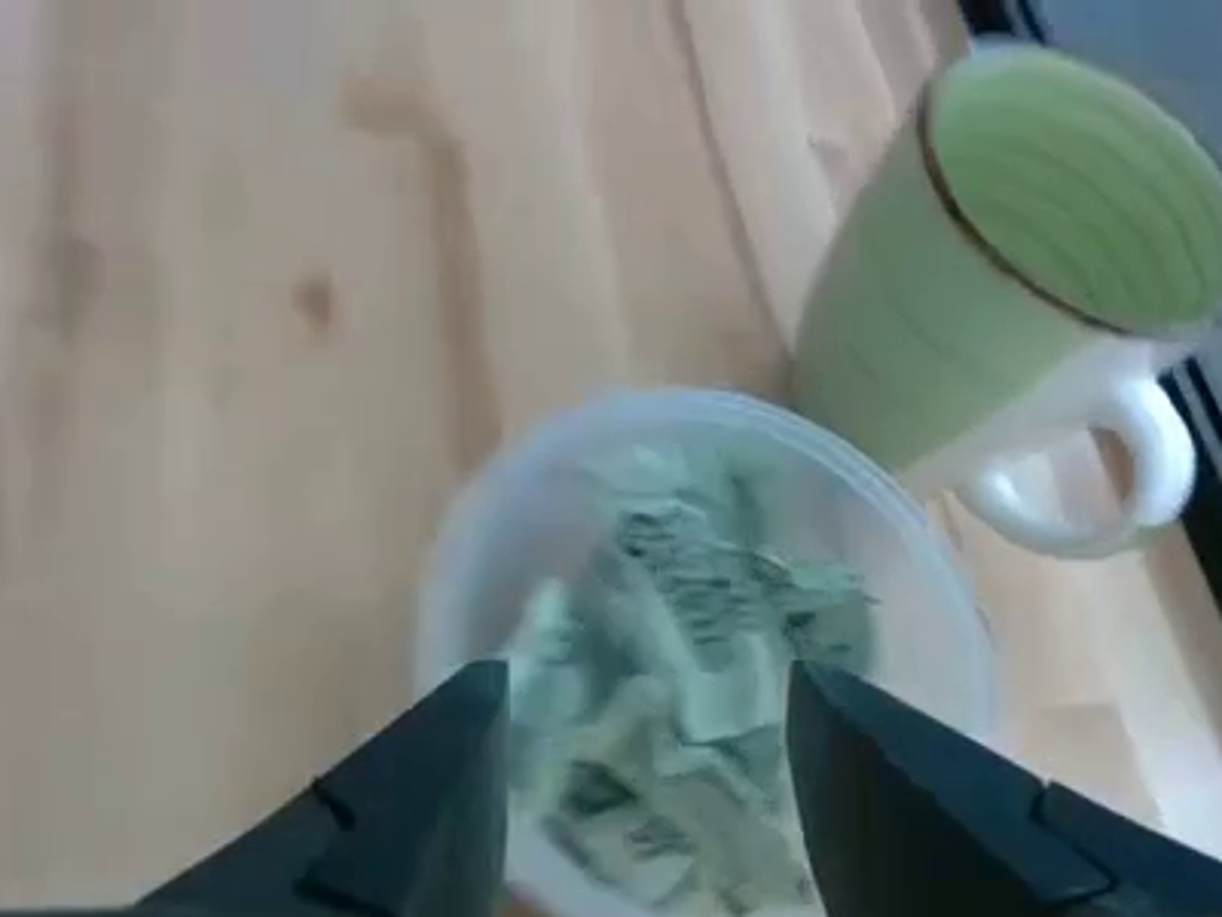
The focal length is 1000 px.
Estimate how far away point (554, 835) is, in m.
0.16
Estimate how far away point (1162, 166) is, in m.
0.25
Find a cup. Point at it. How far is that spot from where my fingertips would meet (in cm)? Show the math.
Where the fingertips would meet: pixel (674, 715), depth ~ 10.9 cm
Cup: pixel (1049, 331), depth ~ 21.2 cm
Ahead = object depth - fingertip depth = 21.2 - 10.9 = 10.3 cm
Right of the fingertips ~ 9.0 cm
Down from the fingertips ~ -6.4 cm
Total distance = sqrt(ahead**2 + right**2 + down**2) = sqrt(10.3**2 + 9.0**2 + (-6.4)**2) = 15.1 cm
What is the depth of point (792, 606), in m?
0.19
